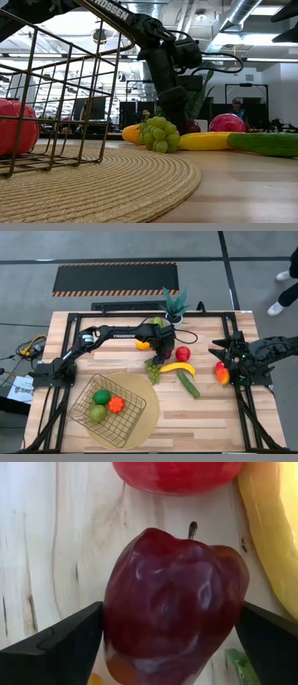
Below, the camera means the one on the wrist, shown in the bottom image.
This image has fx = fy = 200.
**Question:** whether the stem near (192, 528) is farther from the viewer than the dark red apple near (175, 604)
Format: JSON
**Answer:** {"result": true}

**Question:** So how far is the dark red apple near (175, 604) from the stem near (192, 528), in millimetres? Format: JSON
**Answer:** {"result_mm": 75}

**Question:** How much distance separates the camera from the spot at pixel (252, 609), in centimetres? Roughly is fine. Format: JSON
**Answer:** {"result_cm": 9}

